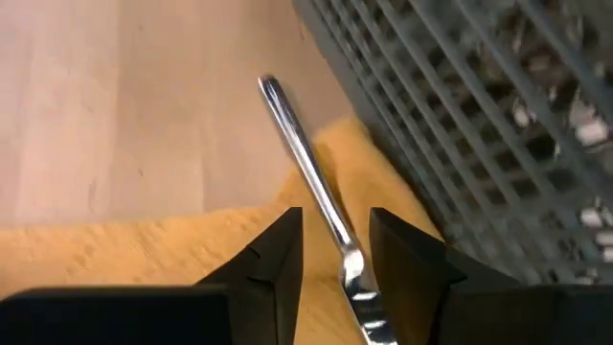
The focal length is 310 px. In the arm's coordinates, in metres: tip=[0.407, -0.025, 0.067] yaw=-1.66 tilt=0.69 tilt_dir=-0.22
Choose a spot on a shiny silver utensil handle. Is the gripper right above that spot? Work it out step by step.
Shiny silver utensil handle: pixel (343, 234)
Going straight down, the gripper lands at: (313, 240)
Gap right in the picture ~ 0.014 m
Gap up in the picture ~ 0.002 m
Picture right, in the arm's axes = (cos(yaw), sin(yaw)) = (cos(-1.66), sin(-1.66)) = (-0.089, -0.996)
Picture up, in the arm's axes = (-sin(yaw), cos(yaw)) = (0.996, -0.089)
Move = gap right * picture right + gap up * picture up = 0.014 * (-0.089, -0.996) + 0.002 * (0.996, -0.089) = (0.001, -0.014) m
New position = tip + move = (0.407, -0.025) + (0.001, -0.014) = (0.408, -0.039) m
Length of the move = sqrt(0.001**2 + (-0.014)**2) = 0.014 m
Lined up (within 0.02 m)? 0.014 < 0.02, so yes
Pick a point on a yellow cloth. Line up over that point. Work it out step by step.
Yellow cloth: pixel (165, 250)
Going straight down, the gripper lands at: (313, 240)
Gap right in the picture ~ -0.075 m
Gap up in the picture ~ -0.007 m
Picture right, in the arm's axes = (cos(yaw), sin(yaw)) = (cos(-1.66), sin(-1.66)) = (-0.089, -0.996)
Picture up, in the arm's axes = (-sin(yaw), cos(yaw)) = (0.996, -0.089)
Move = gap right * picture right + gap up * picture up = -0.075 * (-0.089, -0.996) + (-0.007) * (0.996, -0.089) = (0.000, 0.075) m
New position = tip + move = (0.407, -0.025) + (0.000, 0.075) = (0.407, 0.050) m
Length of the move = sqrt(0.000**2 + 0.075**2) = 0.075 m
Lined up to begin with (within 0.02 m)? 0.075 >= 0.02, so no
